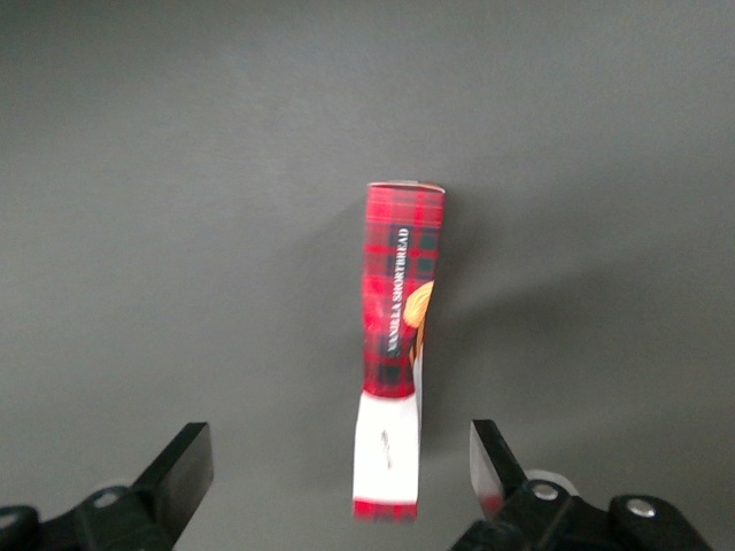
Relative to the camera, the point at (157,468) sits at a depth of 11.7 cm.
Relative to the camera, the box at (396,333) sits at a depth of 24.6 cm.
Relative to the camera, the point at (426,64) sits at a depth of 31.0 cm.
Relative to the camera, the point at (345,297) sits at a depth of 35.0 cm.
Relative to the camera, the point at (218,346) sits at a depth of 36.6 cm.
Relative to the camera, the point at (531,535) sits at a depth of 8.6 cm.
